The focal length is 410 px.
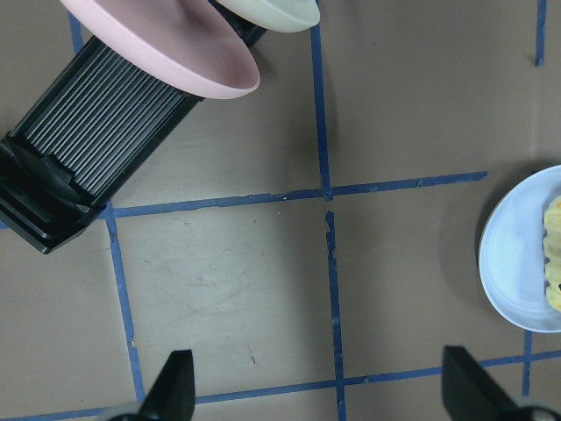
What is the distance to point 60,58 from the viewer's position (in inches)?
16.06

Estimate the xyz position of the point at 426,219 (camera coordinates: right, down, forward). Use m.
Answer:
(0.161, 0.012, 0.477)

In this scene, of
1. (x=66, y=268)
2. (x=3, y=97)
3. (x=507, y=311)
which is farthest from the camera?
(x=507, y=311)

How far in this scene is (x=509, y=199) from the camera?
18.43 inches

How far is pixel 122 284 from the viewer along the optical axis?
46.9cm

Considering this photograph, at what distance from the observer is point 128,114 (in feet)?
1.364

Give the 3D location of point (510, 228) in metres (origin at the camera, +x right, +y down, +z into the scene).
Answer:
(0.260, 0.022, 0.479)

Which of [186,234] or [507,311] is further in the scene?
[507,311]

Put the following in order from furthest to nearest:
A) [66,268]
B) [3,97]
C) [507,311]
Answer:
[507,311]
[66,268]
[3,97]

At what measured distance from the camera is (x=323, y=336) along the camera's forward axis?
50.2 centimetres

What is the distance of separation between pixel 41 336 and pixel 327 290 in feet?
1.111

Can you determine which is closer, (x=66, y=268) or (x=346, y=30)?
(x=346, y=30)

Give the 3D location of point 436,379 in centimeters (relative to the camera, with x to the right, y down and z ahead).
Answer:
(19.1, 21.8, 52.5)

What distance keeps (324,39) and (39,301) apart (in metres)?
0.429

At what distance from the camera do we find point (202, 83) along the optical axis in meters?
0.275

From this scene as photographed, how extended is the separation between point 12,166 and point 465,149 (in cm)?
47.6

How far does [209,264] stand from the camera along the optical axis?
471 mm

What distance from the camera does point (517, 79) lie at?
1.456 feet

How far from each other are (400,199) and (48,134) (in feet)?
1.256

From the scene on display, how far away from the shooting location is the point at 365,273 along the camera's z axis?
48.7cm

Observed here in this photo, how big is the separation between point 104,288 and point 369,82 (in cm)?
37.4

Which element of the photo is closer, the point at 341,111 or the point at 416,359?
the point at 341,111

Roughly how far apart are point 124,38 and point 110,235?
27.3 centimetres
